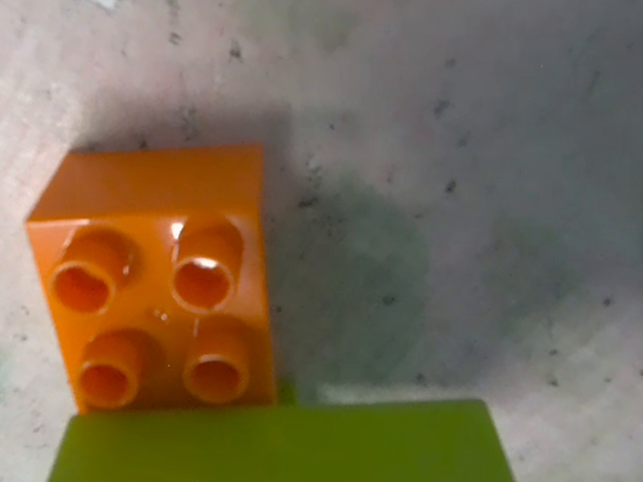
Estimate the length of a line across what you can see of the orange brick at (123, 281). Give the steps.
Actual size ≈ 3.0 cm
Endpoints: (43, 286), (264, 273)
Size in the image = √((264 - 43)² + (286 - 273)²) = 221 px
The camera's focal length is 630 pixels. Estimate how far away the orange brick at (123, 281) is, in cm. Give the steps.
Depth = focal length × actual size / size in the image = 630 × 3.0 / 221 = 8.6 cm
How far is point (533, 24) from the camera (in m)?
0.093
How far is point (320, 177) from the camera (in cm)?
10.4
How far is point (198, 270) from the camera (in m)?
0.087
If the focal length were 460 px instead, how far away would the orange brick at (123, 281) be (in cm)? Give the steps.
Depth = focal length × actual size / size in the image = 460 × 3.0 / 221 = 6.2 cm
